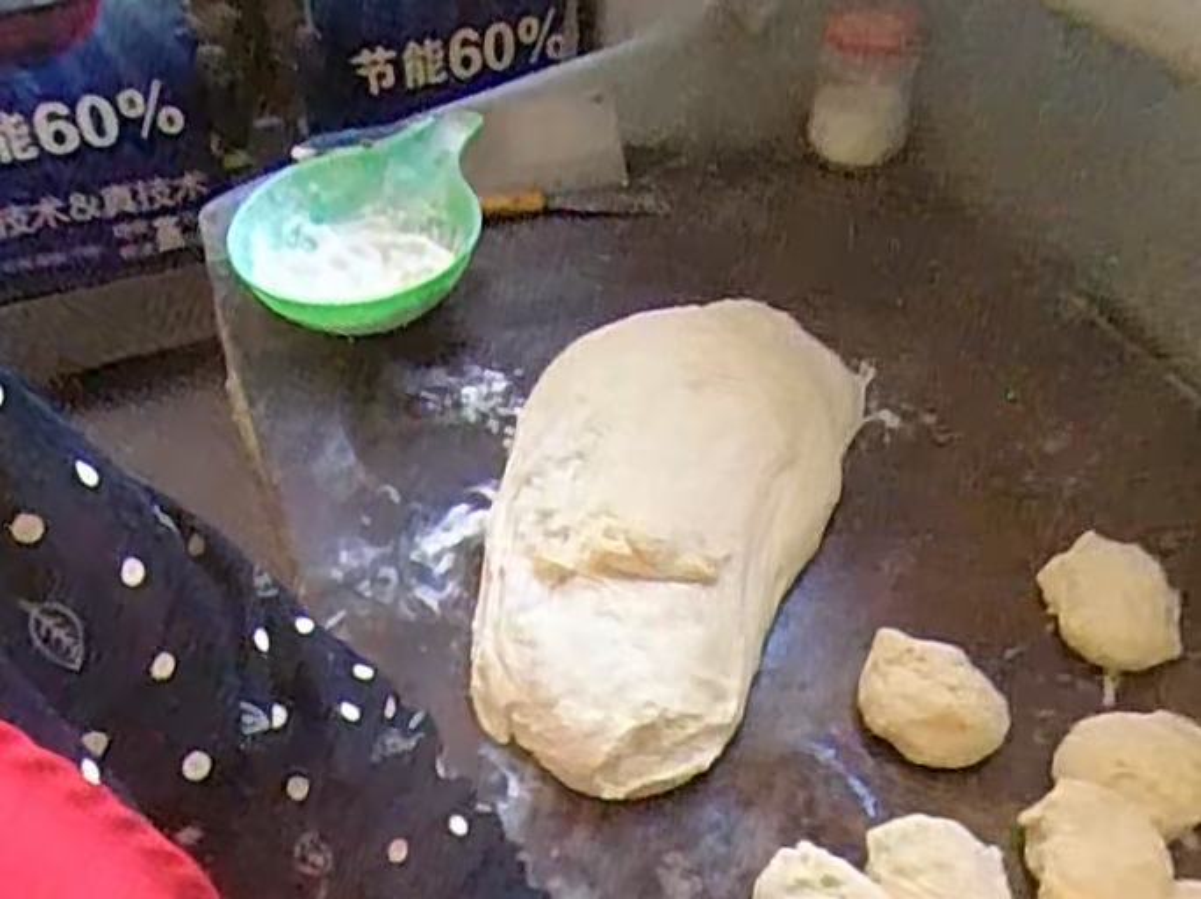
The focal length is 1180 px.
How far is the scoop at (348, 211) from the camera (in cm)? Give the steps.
Edge pixels: (227, 227), (482, 227)
Real span ~ 21.1 cm
Span in the image = 482 - 227 = 255 px
Distance = focal length * real span / span in the image = 1180 * 21.1 / 255 = 97.6 cm
